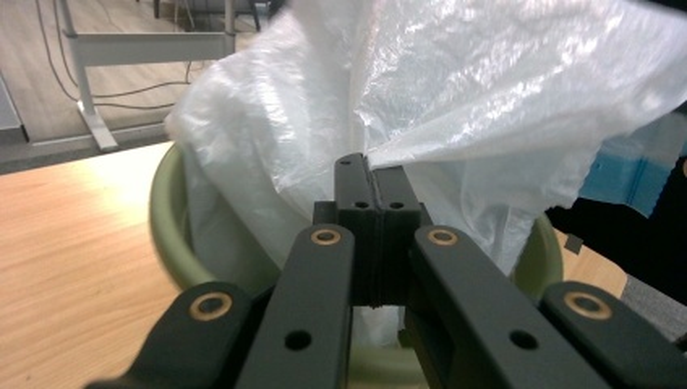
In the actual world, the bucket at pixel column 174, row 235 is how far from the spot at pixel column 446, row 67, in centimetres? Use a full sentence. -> The vector from the bucket at pixel column 174, row 235 to the spot at pixel column 446, row 67 has a length of 13.0 cm.
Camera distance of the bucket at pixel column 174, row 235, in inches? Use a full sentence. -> From the viewpoint of this photo, the bucket at pixel column 174, row 235 is 5.5 in away.
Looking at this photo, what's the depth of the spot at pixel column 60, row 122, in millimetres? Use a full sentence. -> The camera sees the spot at pixel column 60, row 122 at a depth of 1628 mm.
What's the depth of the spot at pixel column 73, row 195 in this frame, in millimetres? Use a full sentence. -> The spot at pixel column 73, row 195 is at a depth of 423 mm.
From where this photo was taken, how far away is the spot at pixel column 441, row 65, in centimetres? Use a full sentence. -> The spot at pixel column 441, row 65 appears at a camera distance of 14.5 cm.
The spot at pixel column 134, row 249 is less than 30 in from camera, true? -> Yep.
